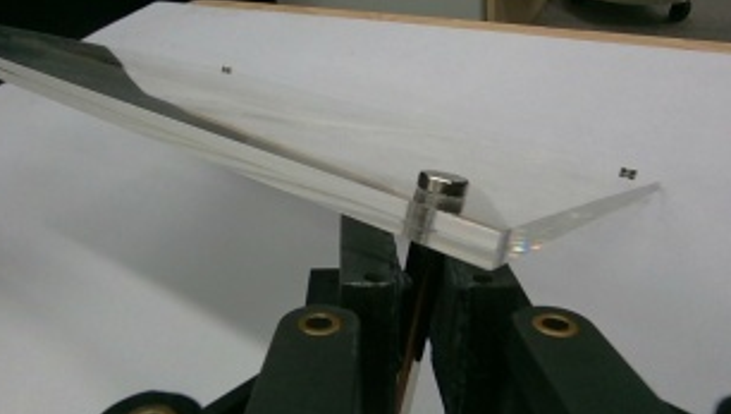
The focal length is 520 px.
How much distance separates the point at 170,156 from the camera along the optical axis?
357 millimetres

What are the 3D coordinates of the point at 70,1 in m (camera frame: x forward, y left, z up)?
(1.017, 0.587, 0.408)

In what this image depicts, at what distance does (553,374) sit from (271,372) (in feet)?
0.108

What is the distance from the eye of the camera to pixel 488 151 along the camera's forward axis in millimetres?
305

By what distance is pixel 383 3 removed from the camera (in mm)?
1561

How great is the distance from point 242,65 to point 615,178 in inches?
12.35

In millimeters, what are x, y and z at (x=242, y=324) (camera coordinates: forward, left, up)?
(238, 57, -54)

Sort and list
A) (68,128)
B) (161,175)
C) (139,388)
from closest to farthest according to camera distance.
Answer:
1. (139,388)
2. (161,175)
3. (68,128)

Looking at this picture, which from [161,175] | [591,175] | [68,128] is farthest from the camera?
[68,128]

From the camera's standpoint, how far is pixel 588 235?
0.245 m

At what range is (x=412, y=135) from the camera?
0.326 metres

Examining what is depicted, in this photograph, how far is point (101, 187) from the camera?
13.45 inches

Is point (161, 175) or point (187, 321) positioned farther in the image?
point (161, 175)

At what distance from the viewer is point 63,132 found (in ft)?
1.342

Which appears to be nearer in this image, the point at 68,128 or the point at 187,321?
the point at 187,321

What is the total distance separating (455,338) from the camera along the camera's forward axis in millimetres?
79

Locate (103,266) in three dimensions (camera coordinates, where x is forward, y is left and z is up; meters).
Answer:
(0.282, 0.144, -0.033)

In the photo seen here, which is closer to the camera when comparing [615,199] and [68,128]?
[615,199]

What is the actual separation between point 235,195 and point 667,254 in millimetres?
230

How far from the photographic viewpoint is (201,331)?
23.8 cm

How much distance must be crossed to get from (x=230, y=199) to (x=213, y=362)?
0.112 metres

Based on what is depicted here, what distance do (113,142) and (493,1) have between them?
4.184 ft

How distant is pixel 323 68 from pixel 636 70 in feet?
0.747
